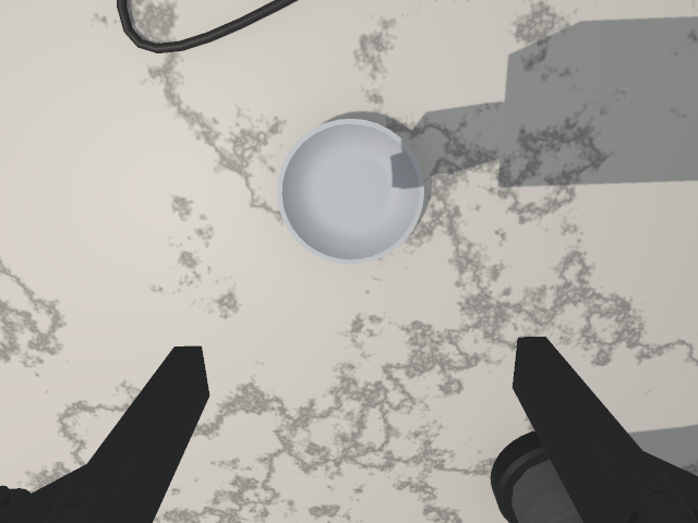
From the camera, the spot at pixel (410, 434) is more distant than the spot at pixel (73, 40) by 9.2 cm.
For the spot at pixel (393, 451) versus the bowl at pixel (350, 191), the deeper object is the spot at pixel (393, 451).
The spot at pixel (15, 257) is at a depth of 31.3 cm.
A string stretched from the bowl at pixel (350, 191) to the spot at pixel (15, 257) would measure 22.5 cm.
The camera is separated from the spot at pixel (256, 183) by 29.7 cm.
